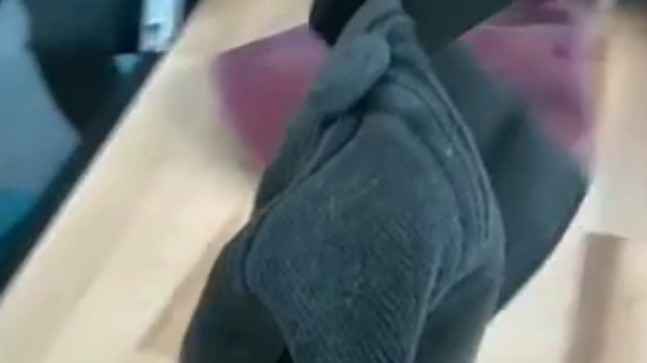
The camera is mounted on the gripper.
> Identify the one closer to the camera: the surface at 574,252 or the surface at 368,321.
The surface at 368,321.
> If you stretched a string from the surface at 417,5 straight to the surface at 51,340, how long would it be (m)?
~0.305 m.
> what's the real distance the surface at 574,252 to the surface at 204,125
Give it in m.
~0.254 m.
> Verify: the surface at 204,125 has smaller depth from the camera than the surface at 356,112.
No.
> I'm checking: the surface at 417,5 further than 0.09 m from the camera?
Yes.
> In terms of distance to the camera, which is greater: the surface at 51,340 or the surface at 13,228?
The surface at 13,228.
